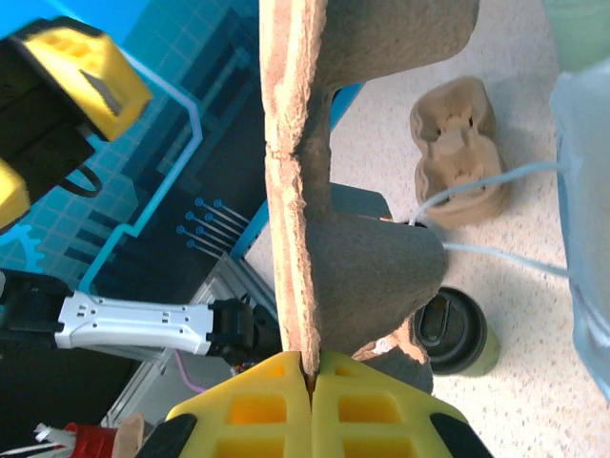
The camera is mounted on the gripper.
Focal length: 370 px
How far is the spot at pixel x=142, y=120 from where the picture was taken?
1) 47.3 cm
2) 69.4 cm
2
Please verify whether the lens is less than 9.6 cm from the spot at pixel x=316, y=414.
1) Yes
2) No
1
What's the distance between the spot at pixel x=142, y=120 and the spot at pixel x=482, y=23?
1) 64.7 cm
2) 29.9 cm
1
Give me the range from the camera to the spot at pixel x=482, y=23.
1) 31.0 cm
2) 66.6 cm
2
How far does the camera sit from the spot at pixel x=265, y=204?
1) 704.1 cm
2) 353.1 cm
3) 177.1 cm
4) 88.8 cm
4
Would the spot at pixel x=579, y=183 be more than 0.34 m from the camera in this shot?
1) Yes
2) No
2
